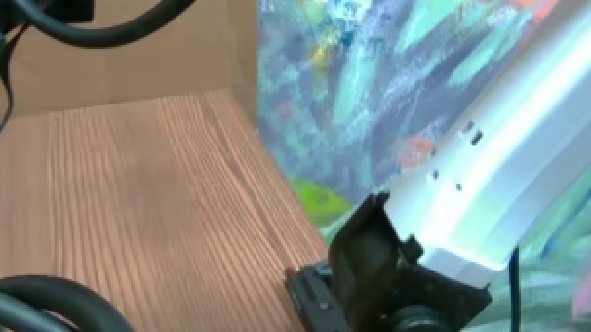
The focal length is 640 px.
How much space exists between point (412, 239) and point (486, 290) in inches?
1.88

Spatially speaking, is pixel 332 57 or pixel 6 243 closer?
pixel 6 243

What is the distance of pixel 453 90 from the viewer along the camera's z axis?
41.13 inches

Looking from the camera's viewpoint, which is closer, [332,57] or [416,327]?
[416,327]

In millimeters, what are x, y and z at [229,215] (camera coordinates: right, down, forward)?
(-70, 52, 659)

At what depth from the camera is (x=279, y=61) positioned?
0.932 m

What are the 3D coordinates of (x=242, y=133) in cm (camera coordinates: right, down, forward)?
(-6.8, -4.0, 80.1)

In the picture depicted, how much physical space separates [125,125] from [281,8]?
0.883 feet

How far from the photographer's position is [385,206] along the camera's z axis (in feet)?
1.246

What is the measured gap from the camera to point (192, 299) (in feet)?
1.812

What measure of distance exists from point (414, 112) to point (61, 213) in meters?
0.606

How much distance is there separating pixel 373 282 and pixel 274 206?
32.4cm

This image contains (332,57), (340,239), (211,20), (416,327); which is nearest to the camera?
(416,327)

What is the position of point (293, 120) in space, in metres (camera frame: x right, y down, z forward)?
(-0.007, -0.069, 0.994)

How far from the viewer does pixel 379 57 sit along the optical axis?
3.212 ft

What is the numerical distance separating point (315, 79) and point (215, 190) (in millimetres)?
332

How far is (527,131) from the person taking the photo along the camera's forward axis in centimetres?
32.7

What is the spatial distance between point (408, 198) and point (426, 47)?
663 mm

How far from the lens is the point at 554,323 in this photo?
1509 mm

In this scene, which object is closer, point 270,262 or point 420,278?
point 420,278

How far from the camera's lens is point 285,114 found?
0.983m

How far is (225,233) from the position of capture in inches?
25.05

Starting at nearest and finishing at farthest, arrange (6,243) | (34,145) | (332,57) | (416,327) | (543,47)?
(543,47) < (416,327) < (6,243) < (34,145) < (332,57)
